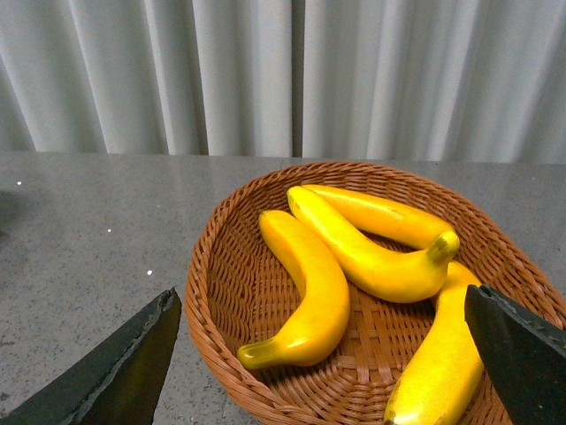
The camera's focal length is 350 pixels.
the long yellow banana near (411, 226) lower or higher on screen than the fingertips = higher
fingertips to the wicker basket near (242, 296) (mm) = 209
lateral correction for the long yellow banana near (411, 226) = right
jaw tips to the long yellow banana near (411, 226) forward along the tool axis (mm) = 213
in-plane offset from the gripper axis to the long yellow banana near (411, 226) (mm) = 115 right / 108 down
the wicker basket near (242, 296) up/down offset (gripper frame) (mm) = 139 down
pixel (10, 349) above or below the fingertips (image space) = below
